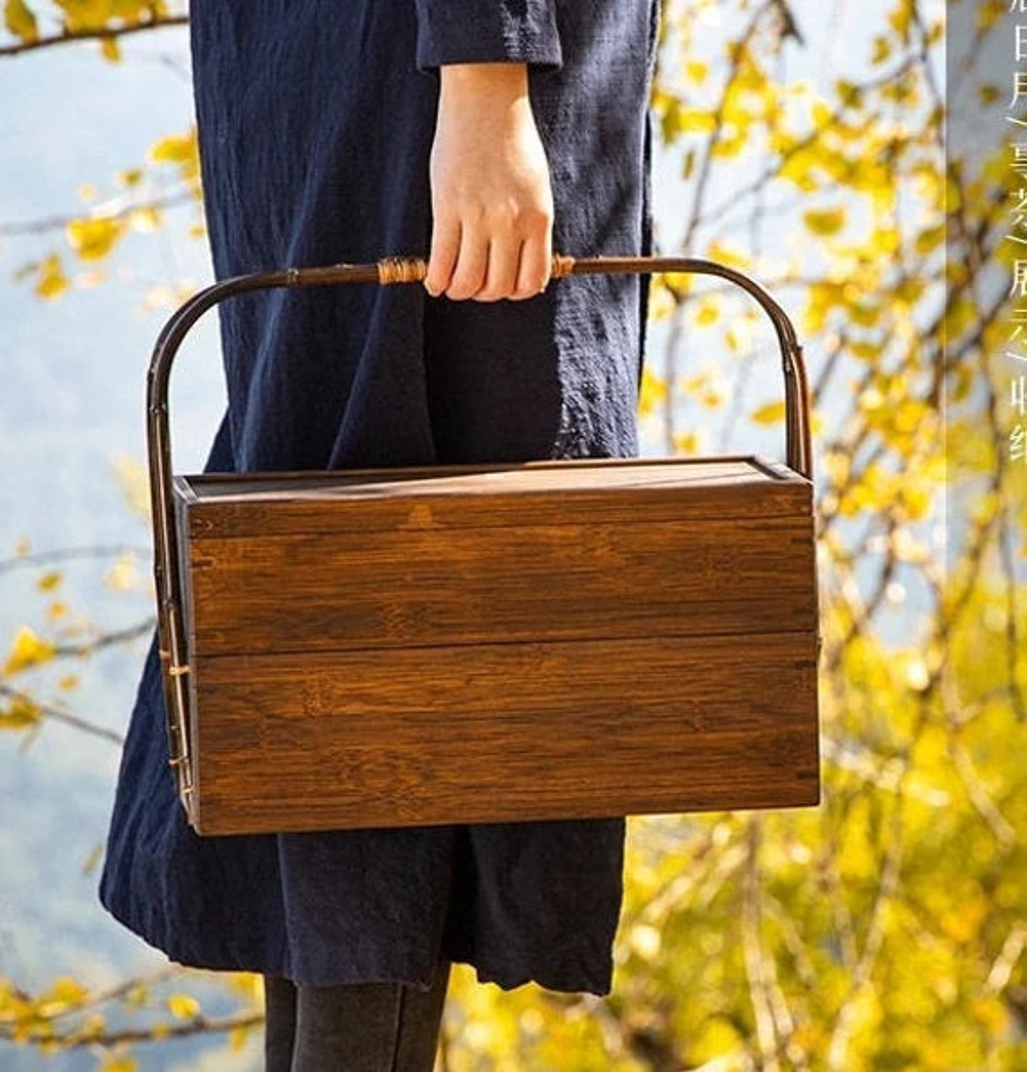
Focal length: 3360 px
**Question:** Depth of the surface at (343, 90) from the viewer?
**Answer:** 198 centimetres

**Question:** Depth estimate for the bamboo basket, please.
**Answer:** 190 centimetres

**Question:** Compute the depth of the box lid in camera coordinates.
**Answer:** 188 centimetres

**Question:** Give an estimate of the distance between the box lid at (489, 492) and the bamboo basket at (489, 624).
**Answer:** 8 centimetres

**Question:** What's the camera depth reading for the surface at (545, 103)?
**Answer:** 199 centimetres

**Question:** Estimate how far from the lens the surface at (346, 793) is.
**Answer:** 191 centimetres

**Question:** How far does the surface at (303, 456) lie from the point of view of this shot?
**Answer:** 202 centimetres

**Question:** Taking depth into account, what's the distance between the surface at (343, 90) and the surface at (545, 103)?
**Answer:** 12 centimetres

